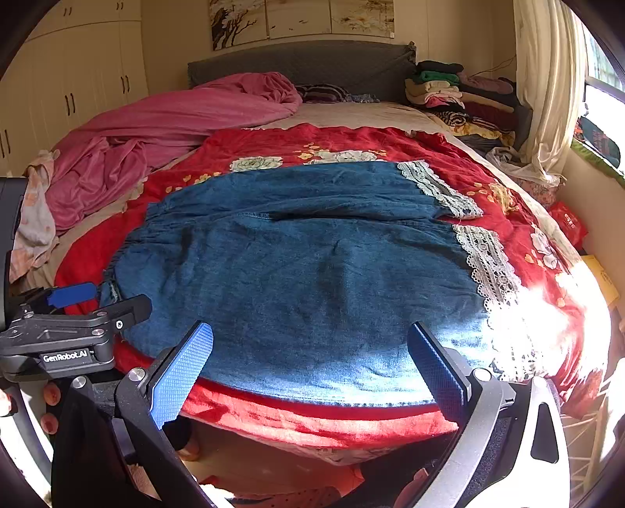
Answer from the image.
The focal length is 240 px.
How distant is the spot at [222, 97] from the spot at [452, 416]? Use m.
1.017 meters
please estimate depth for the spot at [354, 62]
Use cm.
154.6 centimeters
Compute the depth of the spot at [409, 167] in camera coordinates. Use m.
0.409 meters
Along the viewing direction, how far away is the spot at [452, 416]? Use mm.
58 millimeters
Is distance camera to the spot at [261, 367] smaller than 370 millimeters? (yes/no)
yes
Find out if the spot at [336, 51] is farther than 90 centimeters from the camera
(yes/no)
yes
